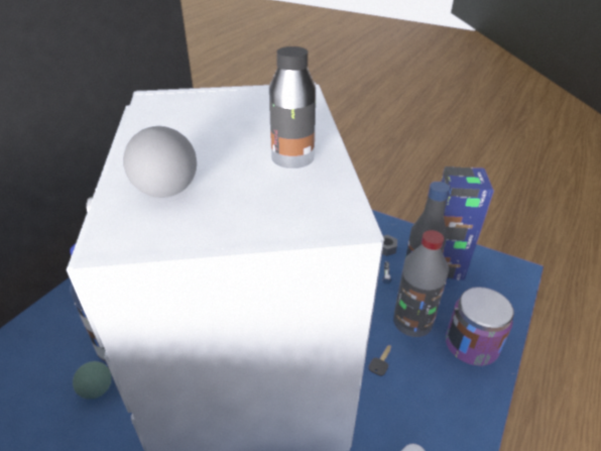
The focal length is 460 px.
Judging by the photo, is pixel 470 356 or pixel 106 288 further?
pixel 470 356

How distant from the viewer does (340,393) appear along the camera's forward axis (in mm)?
541

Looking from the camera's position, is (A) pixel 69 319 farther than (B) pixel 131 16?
No

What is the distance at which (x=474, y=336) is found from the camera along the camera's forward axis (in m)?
0.700

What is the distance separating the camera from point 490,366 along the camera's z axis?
741 mm

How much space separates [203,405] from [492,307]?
45.1 centimetres

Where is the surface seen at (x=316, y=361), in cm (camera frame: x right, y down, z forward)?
(1.7, 14.5, 49.4)

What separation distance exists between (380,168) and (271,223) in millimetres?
2204

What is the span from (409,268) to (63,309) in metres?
0.607

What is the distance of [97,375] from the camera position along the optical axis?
0.669 meters

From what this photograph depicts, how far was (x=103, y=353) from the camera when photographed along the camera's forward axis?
71.4cm

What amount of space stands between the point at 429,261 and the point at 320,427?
0.283m

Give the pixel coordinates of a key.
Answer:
[379,363]

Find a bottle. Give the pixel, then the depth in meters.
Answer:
(421, 287), 0.712 meters

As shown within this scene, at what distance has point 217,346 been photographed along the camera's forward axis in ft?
1.496

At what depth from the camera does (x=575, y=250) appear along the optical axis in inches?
80.30

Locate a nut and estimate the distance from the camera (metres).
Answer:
[390, 246], 0.932 metres

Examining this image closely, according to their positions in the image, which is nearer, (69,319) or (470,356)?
(470,356)

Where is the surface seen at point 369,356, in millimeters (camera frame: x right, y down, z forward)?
(112, 212, 754)

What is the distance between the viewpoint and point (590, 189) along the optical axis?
94.96 inches
